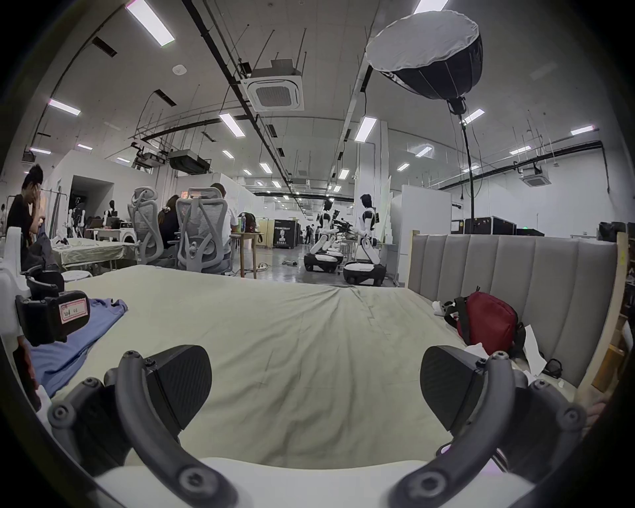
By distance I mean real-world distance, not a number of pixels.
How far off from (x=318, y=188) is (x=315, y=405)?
7.718m

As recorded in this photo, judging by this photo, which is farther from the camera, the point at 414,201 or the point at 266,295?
the point at 414,201

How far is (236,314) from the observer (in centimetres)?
58.8

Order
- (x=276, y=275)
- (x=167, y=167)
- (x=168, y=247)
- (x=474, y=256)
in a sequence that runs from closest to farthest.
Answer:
(x=474, y=256) < (x=168, y=247) < (x=276, y=275) < (x=167, y=167)

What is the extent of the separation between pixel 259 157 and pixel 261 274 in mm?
5480

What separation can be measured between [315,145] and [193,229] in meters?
6.570

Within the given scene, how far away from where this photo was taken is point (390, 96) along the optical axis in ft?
12.040

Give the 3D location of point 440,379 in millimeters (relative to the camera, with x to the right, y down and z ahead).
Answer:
(60, 60, 65)

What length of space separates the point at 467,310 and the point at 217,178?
747.6cm

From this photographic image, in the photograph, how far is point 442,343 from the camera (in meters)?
0.453

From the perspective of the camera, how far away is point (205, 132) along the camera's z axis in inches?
204.76

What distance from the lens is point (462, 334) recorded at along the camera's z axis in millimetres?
455

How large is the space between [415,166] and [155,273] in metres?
7.881

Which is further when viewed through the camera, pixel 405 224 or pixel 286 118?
pixel 286 118

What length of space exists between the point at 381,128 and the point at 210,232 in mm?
6508

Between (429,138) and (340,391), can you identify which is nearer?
(340,391)

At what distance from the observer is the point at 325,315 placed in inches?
26.22

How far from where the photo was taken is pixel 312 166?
7168 millimetres

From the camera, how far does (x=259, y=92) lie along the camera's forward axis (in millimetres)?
2369

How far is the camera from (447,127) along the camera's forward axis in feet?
13.832

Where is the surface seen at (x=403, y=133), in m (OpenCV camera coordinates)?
(3.152, -4.458, 5.542)

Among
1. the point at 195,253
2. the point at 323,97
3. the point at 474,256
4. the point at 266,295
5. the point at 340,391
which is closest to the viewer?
the point at 340,391

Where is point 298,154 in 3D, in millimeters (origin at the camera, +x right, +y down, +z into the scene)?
(-774, -4053, 6931)
